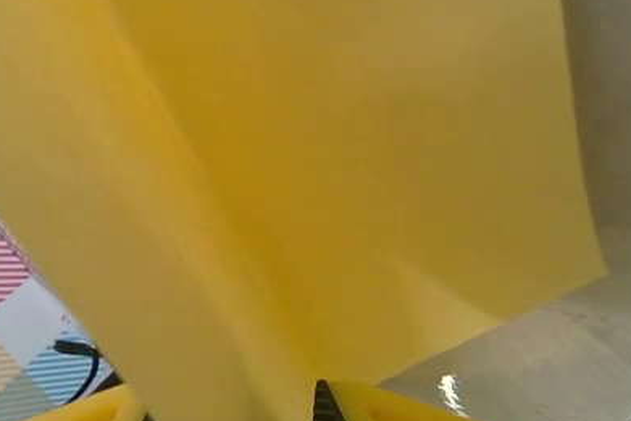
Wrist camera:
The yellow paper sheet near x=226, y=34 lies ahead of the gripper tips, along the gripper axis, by 2.7 cm.
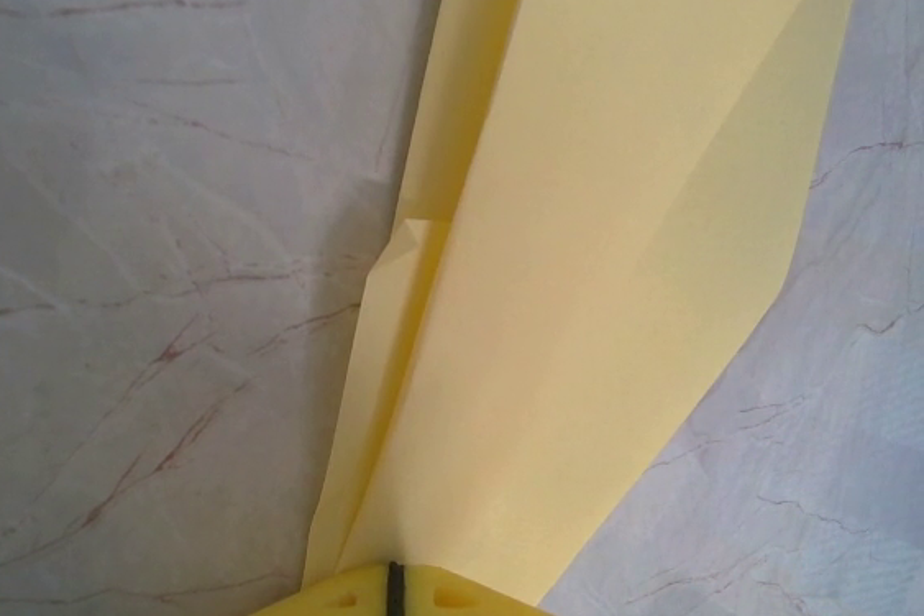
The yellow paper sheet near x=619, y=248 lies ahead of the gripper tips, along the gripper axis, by 2.9 cm.
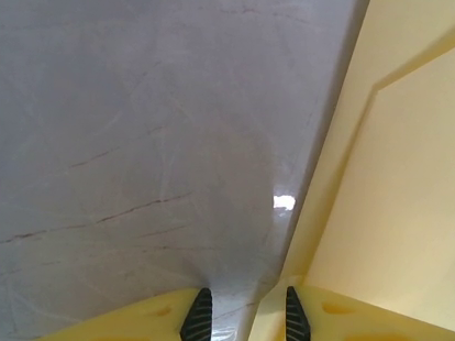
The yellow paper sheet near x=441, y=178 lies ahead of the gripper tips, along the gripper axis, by 1.7 cm.
